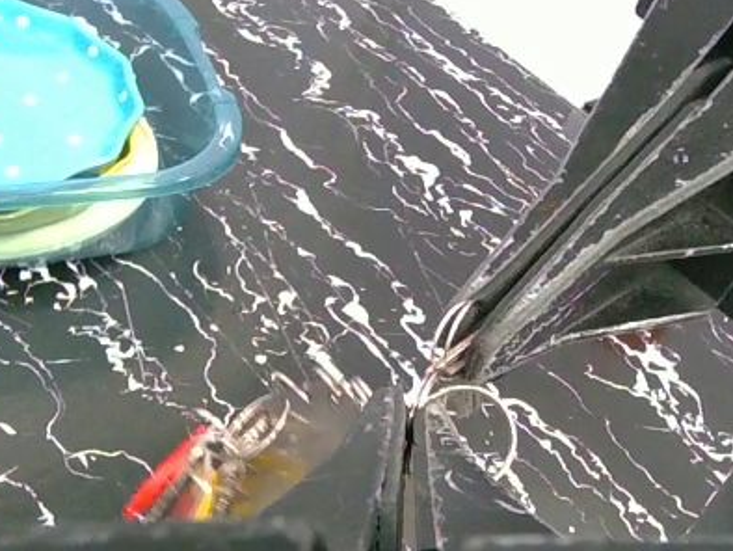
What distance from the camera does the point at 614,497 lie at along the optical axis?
0.451 meters

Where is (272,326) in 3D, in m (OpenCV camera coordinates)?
(-0.060, 0.034, 0.475)

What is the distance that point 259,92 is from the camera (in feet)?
2.136

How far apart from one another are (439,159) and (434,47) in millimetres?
202

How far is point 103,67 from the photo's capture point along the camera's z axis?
1.742ft

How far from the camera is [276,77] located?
0.674m

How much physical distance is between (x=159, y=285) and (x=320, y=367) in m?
0.116

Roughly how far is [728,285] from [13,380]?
14.38 inches

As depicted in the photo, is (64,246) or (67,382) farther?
(64,246)

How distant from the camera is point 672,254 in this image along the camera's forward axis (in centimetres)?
15.9

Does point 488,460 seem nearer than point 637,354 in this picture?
Yes

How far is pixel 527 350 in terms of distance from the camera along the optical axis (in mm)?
156

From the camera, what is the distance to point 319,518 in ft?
0.275

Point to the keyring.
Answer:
(471, 412)

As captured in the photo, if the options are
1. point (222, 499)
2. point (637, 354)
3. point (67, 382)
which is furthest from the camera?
point (637, 354)

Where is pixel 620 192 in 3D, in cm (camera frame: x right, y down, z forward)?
(5.1, -1.7, 14.3)

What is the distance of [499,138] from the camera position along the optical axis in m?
0.707

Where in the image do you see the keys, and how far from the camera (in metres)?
(196, 470), 0.389 metres

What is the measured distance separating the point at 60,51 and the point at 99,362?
24.2 cm
